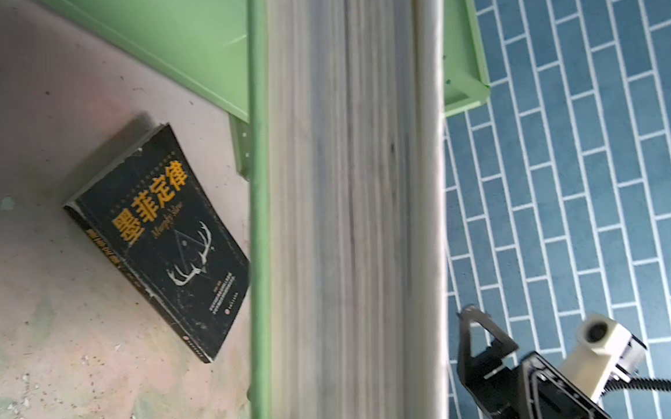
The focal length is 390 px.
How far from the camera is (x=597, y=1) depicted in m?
0.701

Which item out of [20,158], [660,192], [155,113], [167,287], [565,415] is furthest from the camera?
[660,192]

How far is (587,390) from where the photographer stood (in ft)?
0.991

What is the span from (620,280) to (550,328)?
135 mm

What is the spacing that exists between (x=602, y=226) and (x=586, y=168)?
0.097m

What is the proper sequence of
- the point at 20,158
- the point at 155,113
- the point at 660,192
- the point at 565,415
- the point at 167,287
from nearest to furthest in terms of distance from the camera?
the point at 565,415
the point at 20,158
the point at 167,287
the point at 155,113
the point at 660,192

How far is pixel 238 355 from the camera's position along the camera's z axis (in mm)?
493

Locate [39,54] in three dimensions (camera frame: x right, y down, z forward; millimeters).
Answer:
(-255, -122, 361)

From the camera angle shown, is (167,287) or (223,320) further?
(223,320)

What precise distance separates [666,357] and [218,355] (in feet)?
2.365

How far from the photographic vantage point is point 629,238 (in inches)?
25.66

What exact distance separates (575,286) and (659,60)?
36.1 centimetres

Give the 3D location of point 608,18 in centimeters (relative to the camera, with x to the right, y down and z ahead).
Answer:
(45.4, -28.9, 69.3)

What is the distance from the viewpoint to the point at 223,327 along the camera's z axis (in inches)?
18.17

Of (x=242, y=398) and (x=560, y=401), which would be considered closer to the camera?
(x=560, y=401)

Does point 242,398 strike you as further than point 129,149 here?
Yes

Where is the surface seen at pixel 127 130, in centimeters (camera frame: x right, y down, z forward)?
(-21.8, -7.3, 42.5)

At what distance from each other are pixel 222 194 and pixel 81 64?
20.8 centimetres

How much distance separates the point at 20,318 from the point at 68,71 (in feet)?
0.707

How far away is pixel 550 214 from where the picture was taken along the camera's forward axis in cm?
69.9

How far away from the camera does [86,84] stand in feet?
1.298

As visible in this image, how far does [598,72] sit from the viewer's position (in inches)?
27.21

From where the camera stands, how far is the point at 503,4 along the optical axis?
761mm
